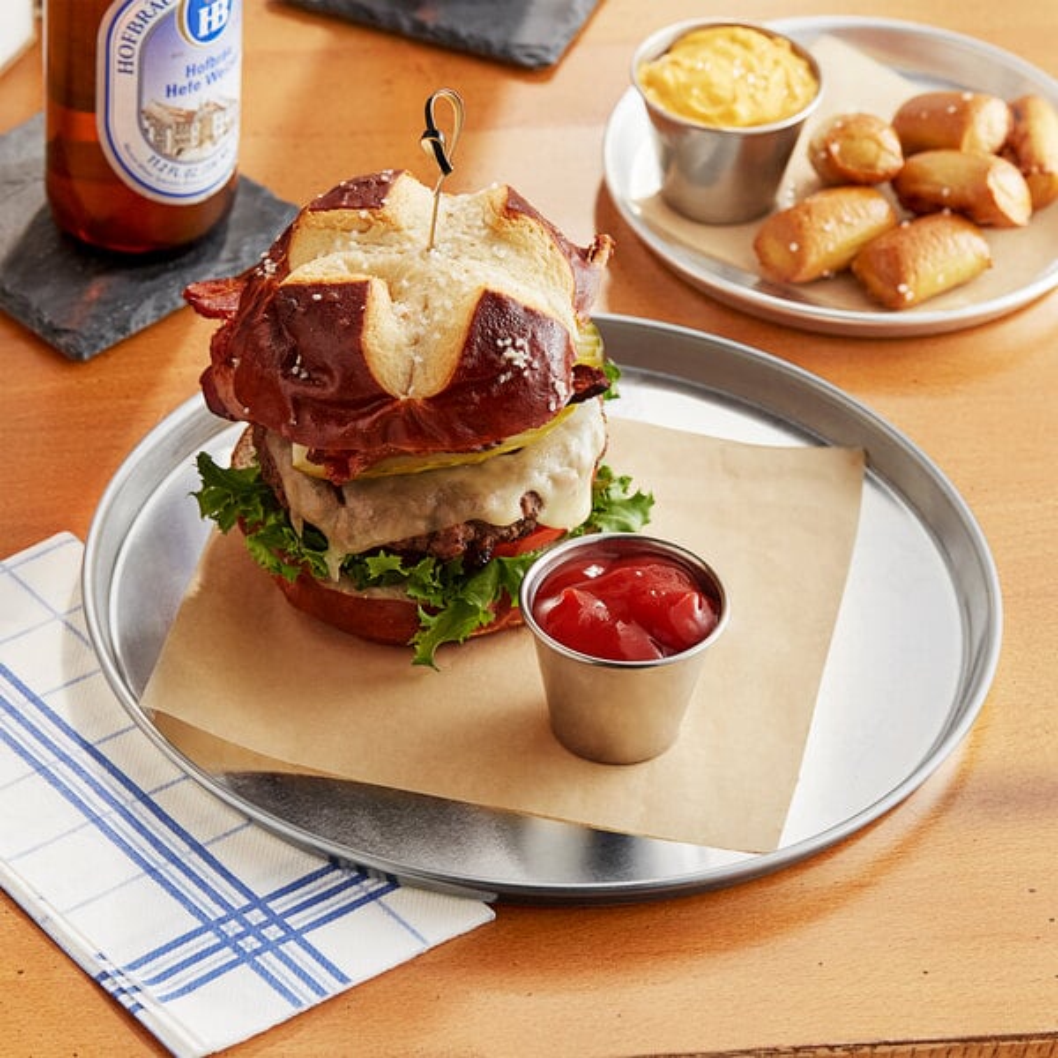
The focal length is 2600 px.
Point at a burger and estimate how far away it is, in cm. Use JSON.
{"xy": [411, 408], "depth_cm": 75.2}
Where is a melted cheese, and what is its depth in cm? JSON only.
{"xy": [452, 489], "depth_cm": 78.0}
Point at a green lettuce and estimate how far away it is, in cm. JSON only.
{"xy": [385, 568], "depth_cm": 77.6}
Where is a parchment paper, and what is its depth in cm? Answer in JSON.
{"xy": [498, 674], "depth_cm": 80.5}
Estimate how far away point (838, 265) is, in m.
0.98
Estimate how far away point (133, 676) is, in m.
0.79
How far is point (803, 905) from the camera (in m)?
0.73
